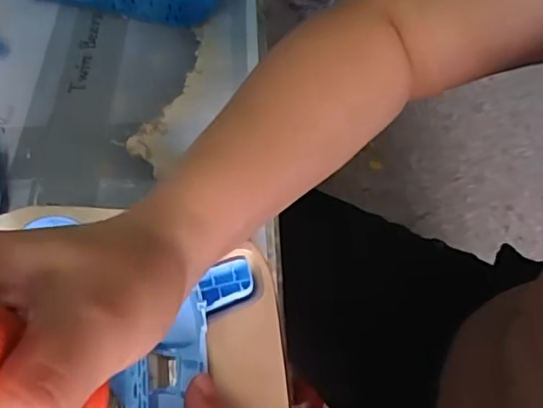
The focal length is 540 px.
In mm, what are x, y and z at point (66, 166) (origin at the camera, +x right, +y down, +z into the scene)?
(-156, -28, 391)

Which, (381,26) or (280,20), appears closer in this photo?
(381,26)

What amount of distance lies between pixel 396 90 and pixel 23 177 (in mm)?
269

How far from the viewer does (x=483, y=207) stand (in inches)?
49.05

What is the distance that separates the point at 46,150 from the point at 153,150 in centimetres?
8.5

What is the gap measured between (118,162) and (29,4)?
21.7 cm

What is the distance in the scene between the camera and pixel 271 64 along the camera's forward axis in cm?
29.2

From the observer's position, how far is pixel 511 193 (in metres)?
1.271

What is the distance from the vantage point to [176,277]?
0.612 feet

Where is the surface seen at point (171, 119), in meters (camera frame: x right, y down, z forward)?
(-0.080, -0.068, 0.423)

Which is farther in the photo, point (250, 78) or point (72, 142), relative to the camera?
point (72, 142)

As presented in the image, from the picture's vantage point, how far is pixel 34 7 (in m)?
0.475

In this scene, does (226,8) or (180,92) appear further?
(226,8)

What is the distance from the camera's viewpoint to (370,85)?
29.7 centimetres

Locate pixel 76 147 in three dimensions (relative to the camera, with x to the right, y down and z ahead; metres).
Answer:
(-0.151, -0.043, 0.397)

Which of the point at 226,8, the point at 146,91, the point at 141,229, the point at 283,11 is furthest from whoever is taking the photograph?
the point at 283,11

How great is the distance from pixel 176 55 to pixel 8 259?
0.341 meters

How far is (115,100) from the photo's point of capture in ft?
1.401

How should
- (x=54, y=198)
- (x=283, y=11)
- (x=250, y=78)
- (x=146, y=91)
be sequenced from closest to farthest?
(x=250, y=78), (x=54, y=198), (x=146, y=91), (x=283, y=11)

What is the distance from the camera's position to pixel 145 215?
0.203 metres

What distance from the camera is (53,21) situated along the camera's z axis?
0.466 metres

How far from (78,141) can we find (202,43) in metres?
0.145

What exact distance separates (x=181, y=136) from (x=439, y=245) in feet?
0.911
